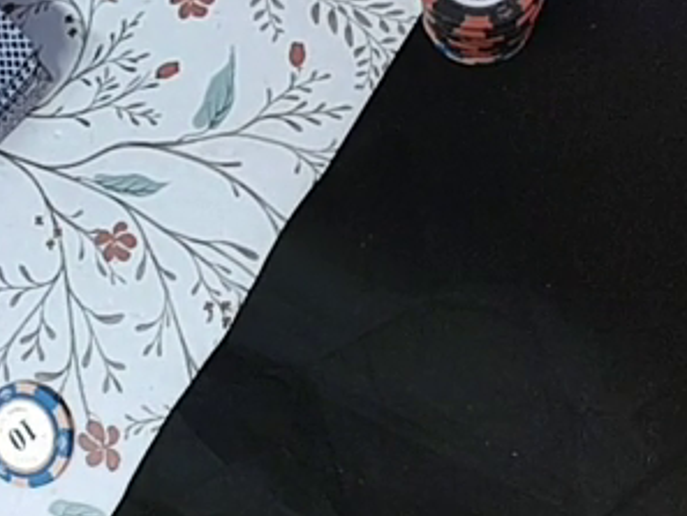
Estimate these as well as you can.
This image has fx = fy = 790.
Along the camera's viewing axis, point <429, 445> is 0.25m out.
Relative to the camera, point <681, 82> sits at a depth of 0.25m.
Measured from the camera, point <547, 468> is 0.24m away.
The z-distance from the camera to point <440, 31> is 0.24m.
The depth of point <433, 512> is 0.25m.
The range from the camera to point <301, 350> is 0.26m.
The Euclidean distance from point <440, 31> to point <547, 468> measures 0.14m.
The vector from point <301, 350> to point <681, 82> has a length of 0.16m.
